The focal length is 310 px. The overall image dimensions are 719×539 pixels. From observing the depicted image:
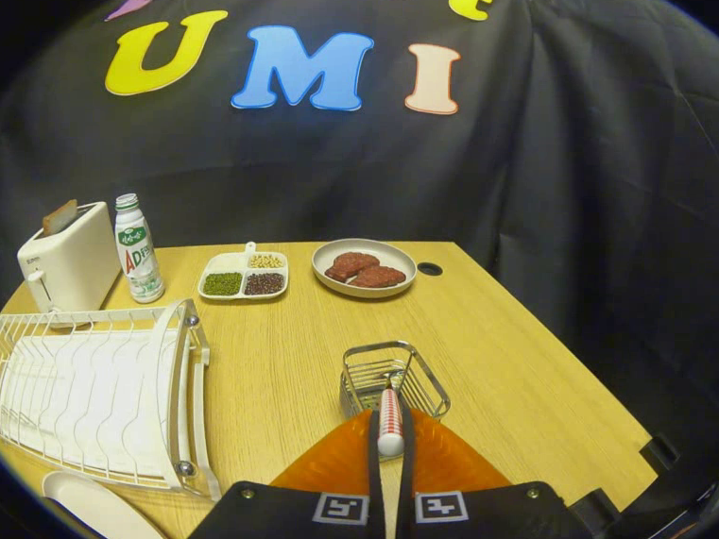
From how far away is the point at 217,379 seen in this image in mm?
324

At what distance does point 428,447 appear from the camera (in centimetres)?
9.3

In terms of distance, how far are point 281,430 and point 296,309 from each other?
0.237 m

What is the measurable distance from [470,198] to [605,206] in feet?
1.442

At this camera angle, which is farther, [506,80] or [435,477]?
[506,80]

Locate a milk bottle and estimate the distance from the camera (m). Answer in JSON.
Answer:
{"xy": [137, 250], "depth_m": 0.387}

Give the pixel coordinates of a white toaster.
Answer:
(66,261)

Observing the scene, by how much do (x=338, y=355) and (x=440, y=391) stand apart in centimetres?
17.6

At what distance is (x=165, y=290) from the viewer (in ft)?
1.567

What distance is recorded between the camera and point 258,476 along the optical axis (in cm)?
21.3

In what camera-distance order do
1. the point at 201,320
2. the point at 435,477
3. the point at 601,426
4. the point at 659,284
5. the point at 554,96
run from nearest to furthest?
the point at 435,477 < the point at 601,426 < the point at 201,320 < the point at 659,284 < the point at 554,96

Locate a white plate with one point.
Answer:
(104, 514)

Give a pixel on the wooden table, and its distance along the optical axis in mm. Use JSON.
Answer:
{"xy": [520, 356], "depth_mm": 393}

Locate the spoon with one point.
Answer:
[390,417]

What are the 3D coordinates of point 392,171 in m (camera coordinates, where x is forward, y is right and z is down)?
(0.863, 0.090, -0.332)

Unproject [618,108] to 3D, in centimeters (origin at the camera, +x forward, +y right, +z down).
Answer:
(53.2, 72.2, -58.0)

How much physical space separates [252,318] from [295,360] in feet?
0.383

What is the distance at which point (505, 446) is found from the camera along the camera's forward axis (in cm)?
25.2

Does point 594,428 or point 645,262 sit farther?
point 645,262

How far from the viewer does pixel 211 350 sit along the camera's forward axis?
0.369 metres

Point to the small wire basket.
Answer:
[393, 379]

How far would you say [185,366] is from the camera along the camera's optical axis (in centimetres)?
30.6

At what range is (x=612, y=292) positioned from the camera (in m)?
0.639
